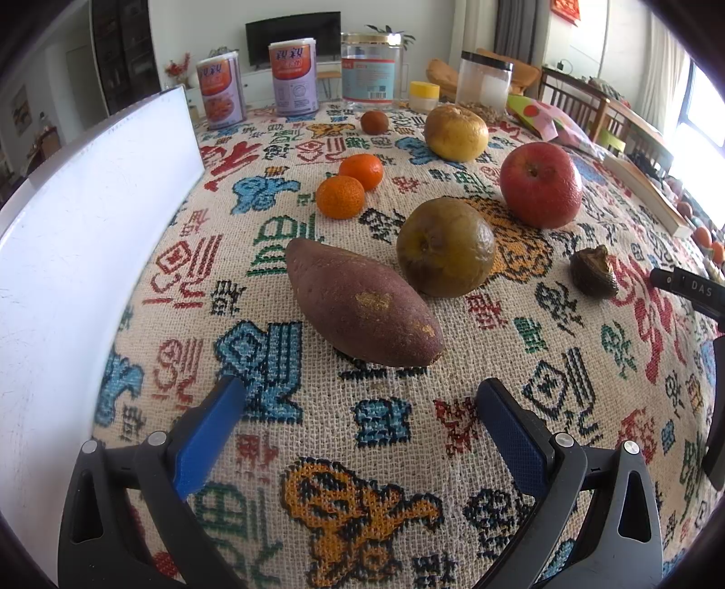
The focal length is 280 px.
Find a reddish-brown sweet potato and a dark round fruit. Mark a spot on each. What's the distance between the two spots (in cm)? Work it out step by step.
Reddish-brown sweet potato: pixel (358, 303), depth: about 9.6 cm
Dark round fruit: pixel (447, 244), depth: about 11.4 cm
Gap in the image plane: about 4.5 cm
Depth gap = 11.4 - 9.6 = 1.8 cm
Straight-line distance = sqrt(gap in the image plane^2 + depth gap^2) = sqrt(4.5^2 + 1.8^2) = 4.8 cm
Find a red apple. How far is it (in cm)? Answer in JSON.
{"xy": [539, 181], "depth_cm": 14.7}
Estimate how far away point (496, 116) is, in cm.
33.7
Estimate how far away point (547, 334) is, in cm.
12.8
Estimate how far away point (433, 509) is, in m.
0.082
